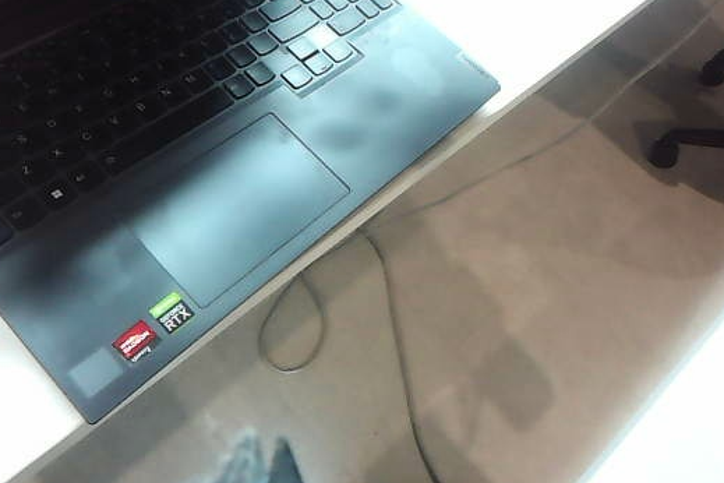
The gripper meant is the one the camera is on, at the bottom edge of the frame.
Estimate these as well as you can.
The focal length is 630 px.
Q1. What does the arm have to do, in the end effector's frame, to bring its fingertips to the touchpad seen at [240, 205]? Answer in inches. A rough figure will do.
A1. Left: 2 in, down: 4 in and forward: 10 in.

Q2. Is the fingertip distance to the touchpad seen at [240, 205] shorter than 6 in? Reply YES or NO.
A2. NO.

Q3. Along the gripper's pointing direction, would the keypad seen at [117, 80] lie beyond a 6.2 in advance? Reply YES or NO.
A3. YES.

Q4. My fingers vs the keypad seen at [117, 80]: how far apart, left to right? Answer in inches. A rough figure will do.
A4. Left: 5 in.

